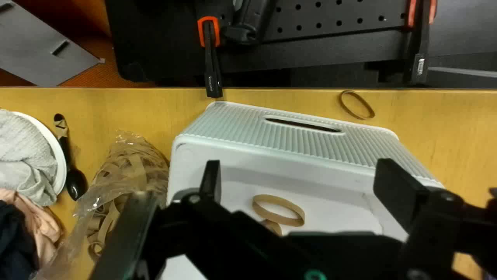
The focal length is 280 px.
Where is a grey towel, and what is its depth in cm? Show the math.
Location: (28, 163)
Edges: (28, 120), (28, 197)
Size in the image = 197 - 120 = 77 px
Physical size: about 12.4 cm
Distance = focal length * physical size / size in the image = 280 * 12.4 / 77 = 45.1 cm
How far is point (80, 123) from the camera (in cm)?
48.0
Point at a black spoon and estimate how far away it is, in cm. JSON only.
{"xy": [75, 179], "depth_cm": 50.0}
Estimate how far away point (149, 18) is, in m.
0.409
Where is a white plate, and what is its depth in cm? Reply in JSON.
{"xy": [59, 182], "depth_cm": 50.5}
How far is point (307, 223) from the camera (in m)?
0.297
